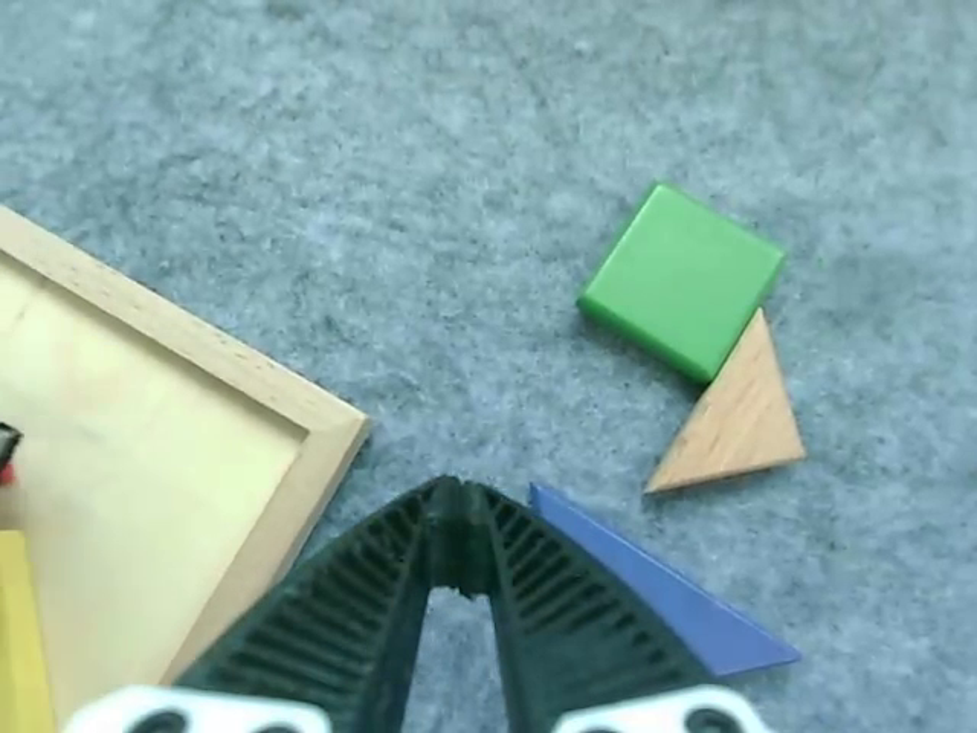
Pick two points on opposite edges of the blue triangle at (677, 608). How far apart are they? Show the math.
True size ≈ 5.7 cm
Endpoints: (534, 508), (763, 668)
Size in pixels = sqrt((763 - 534)^2 + (668 - 508)^2) = 279 px
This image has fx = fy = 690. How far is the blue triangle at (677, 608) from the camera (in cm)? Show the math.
Depth = focal length * true size / size in pixels = 690 * 5.7 / 279 = 14.1 cm
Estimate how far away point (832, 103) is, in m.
0.174
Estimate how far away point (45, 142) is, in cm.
18.1
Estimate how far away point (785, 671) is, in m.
0.150
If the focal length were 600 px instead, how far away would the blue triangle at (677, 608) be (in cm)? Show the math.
Depth = focal length * true size / size in pixels = 600 * 5.7 / 279 = 12.3 cm
